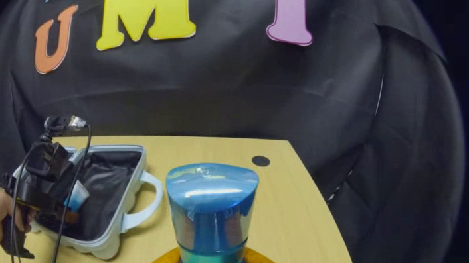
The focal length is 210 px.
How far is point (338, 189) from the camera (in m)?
0.866
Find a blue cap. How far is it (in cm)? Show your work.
Position in the image: (212, 188)
Endpoints: (171, 208), (251, 208)
Size in the image = 251 - 171 = 80 px
Real size ~ 3.4 cm
Depth = focal length * real size / size in the image = 210 * 3.4 / 80 = 8.9 cm
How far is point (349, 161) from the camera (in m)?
0.775
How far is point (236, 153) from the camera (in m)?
0.644
